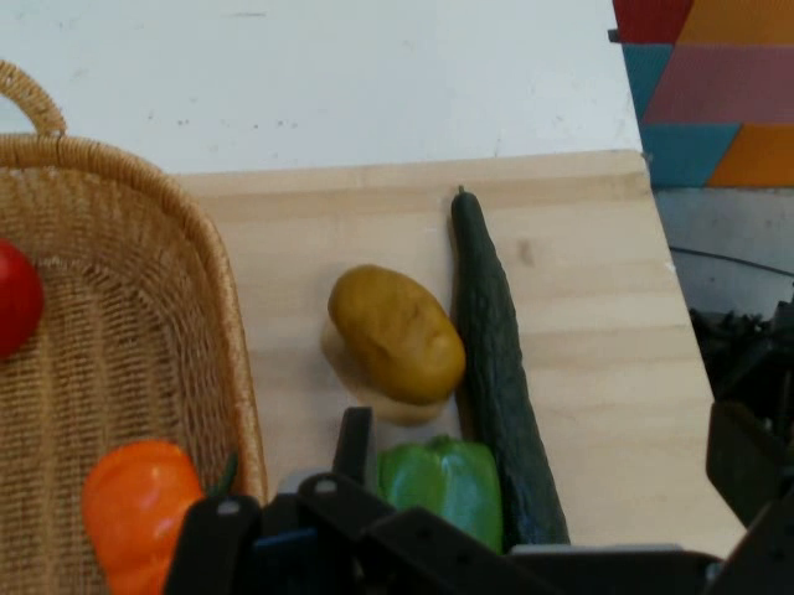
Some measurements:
If you cut the picture in two and binned the half with the part of the wicker basket located at <137, 353>, which half, left or right, did you bin?
left
In pixel coordinates with the origin at the top-left and y increasing downward, which has the smaller y value: the green bell pepper located at <444, 476> or the yellow-brown potato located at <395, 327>?
the yellow-brown potato
